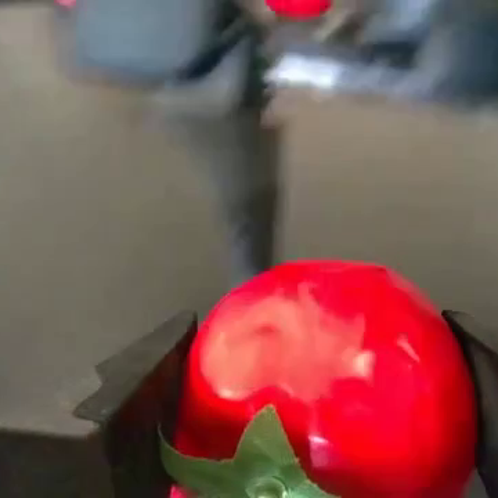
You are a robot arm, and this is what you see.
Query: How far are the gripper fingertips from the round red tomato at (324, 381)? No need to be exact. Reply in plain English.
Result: I estimate 4 cm.
